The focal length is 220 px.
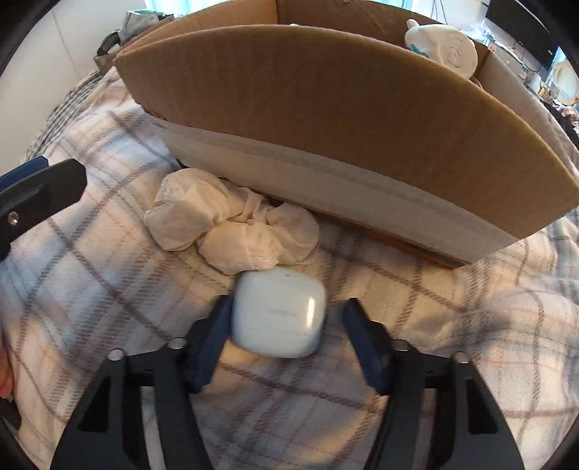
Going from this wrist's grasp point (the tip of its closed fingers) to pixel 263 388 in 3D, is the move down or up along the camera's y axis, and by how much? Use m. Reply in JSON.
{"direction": "down", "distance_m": 0.040}

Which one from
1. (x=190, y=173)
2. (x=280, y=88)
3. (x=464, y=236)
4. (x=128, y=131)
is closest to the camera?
(x=280, y=88)

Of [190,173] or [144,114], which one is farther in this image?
[144,114]

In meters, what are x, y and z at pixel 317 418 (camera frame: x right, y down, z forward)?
(0.014, 0.086, 0.083)

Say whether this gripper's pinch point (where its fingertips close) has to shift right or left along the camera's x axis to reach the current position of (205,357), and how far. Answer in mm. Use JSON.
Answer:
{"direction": "left", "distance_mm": 34}

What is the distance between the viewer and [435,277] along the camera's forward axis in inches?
4.60

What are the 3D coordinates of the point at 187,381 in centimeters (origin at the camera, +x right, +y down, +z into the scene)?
(-3.5, 4.8, 6.1)

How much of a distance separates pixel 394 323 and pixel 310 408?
0.064m

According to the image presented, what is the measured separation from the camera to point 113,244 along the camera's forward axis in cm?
9.5

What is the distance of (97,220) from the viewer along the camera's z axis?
9.3 centimetres

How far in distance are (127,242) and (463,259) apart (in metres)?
0.189

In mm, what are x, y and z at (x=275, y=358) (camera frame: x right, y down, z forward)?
(-7, 62, 109)

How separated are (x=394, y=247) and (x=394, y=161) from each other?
0.250ft

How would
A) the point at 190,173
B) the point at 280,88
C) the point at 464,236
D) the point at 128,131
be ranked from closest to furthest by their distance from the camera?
the point at 280,88
the point at 464,236
the point at 190,173
the point at 128,131

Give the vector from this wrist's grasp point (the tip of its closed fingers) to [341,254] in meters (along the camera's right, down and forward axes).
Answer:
(0.030, -0.030, 0.002)

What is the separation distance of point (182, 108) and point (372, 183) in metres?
0.084

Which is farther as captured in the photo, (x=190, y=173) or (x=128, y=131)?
(x=128, y=131)

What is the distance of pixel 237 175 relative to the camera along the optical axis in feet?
0.354

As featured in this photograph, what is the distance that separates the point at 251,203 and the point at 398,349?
0.322 ft

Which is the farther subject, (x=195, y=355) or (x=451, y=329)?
(x=451, y=329)

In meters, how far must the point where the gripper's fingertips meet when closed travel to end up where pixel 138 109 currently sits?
0.195

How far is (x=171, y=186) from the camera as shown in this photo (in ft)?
0.304

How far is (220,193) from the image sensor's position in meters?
0.103

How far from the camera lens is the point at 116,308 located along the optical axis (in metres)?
0.087

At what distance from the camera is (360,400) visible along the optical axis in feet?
0.289

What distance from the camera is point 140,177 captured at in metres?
0.117

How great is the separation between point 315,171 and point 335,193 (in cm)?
1.5
